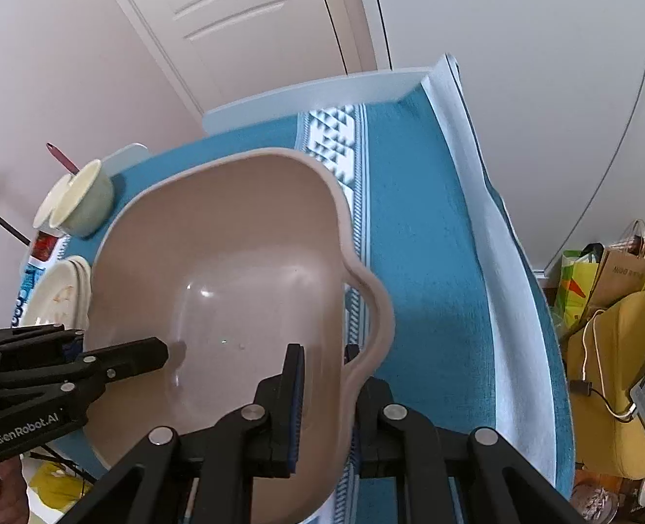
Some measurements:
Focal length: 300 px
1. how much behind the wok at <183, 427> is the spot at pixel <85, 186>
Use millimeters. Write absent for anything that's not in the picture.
absent
2. What distance separates the spot at pixel <163, 432> from the camera? Use millimeters.
60mm
3. Give the pixel coordinates of a basin. Write absent for anything that's not in the picture.
<222, 277>
4. Is the spot at pixel <426, 176> or the spot at pixel <280, 108> the nearer one?
the spot at pixel <426, 176>
